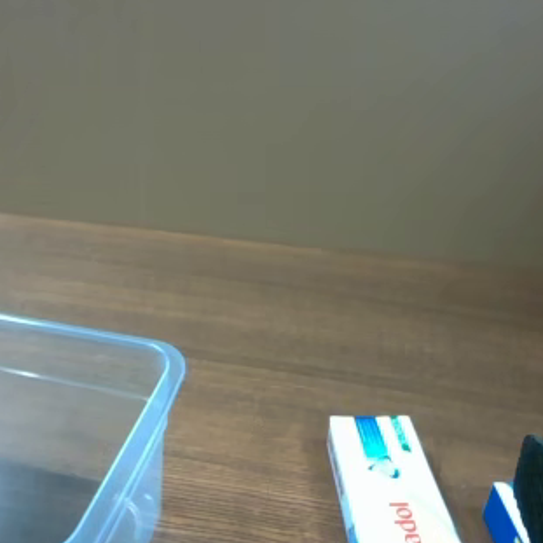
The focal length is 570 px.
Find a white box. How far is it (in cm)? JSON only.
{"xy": [402, 535], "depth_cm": 27.9}
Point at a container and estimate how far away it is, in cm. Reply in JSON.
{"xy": [53, 391], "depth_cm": 30.4}
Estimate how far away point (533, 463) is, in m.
0.092
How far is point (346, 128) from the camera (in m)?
0.575
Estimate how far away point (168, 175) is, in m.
0.622
